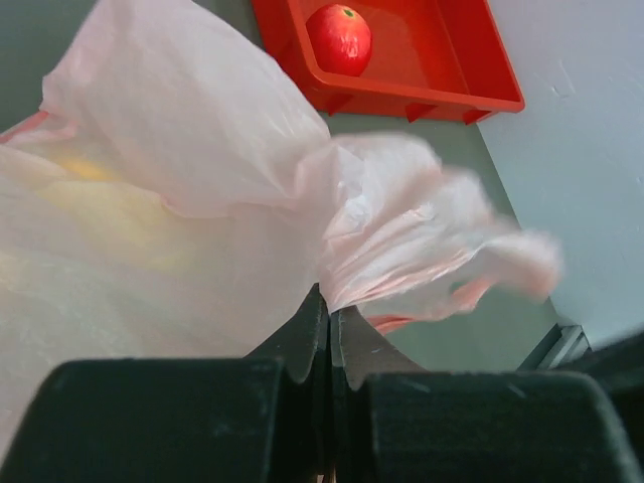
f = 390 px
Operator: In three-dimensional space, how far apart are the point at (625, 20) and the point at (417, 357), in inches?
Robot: 21.5 in
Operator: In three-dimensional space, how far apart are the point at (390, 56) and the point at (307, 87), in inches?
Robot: 9.7 in
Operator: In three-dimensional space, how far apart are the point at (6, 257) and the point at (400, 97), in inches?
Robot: 15.0 in
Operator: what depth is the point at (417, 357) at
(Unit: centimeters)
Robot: 44.7 cm
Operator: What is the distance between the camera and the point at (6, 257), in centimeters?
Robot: 23.4 cm
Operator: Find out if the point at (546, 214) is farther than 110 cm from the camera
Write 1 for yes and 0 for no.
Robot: 0
